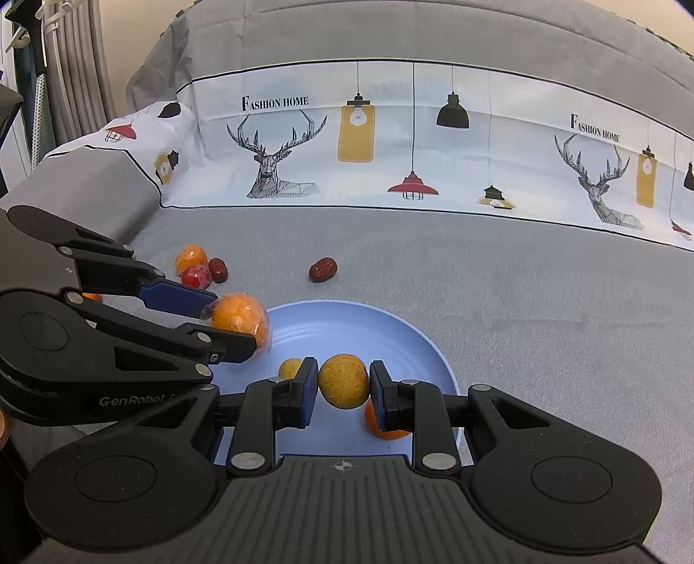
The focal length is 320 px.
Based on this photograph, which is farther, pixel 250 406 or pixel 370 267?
pixel 370 267

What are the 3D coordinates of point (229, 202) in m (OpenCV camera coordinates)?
(-0.194, -0.150, 0.515)

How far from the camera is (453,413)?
88 millimetres

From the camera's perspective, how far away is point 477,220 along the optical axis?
0.434 m

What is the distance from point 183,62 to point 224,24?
0.119m

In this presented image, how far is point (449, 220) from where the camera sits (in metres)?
0.434

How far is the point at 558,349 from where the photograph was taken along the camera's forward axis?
0.256 m

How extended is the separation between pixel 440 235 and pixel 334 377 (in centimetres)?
31.8

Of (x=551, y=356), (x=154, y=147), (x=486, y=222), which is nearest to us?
(x=551, y=356)

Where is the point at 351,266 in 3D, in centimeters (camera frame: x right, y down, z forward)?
(0.9, -2.8, 36.8)

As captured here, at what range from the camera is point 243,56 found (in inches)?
18.85

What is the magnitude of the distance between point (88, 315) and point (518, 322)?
330 mm

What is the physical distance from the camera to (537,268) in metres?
0.346

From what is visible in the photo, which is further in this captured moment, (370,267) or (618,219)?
(618,219)

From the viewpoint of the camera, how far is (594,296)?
303mm

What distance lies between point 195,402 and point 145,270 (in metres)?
0.111

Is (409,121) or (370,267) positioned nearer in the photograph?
(370,267)

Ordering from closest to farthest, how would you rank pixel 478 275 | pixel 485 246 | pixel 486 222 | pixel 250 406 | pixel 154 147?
pixel 250 406 → pixel 478 275 → pixel 485 246 → pixel 486 222 → pixel 154 147

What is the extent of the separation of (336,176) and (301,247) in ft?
0.646

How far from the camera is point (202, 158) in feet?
1.919

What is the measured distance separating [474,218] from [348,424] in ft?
1.141

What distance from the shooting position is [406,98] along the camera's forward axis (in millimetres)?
490

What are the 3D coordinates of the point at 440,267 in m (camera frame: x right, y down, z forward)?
(0.110, -0.026, 0.357)
